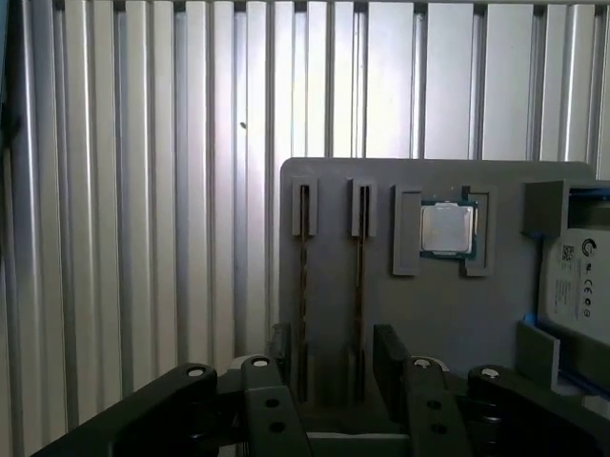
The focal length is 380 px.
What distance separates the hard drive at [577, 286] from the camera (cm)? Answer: 21.1 centimeters
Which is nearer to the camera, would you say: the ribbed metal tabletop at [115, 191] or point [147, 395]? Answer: Point [147, 395]
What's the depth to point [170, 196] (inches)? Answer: 10.0 inches
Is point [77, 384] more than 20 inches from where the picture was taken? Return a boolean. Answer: False
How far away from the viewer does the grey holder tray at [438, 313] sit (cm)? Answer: 25.1 centimeters
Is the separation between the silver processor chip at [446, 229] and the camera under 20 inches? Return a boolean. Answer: True
